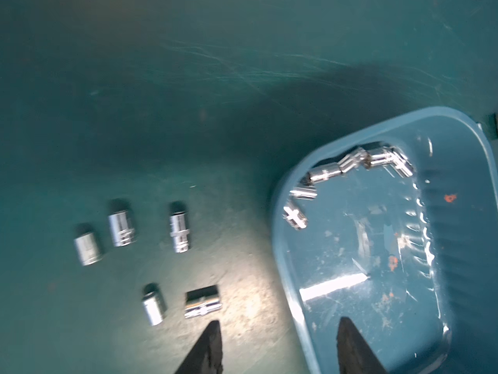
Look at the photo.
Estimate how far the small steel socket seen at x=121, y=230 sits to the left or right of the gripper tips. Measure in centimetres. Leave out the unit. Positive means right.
-10.6

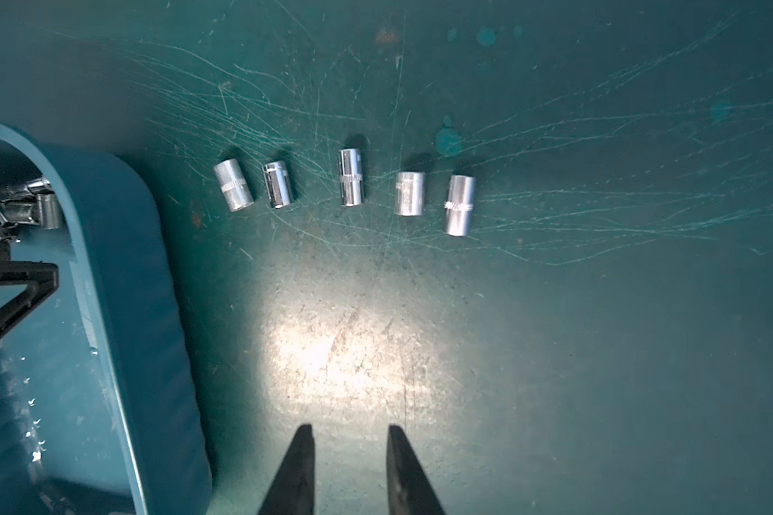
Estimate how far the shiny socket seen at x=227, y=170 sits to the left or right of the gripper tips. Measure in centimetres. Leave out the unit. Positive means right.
-5.8

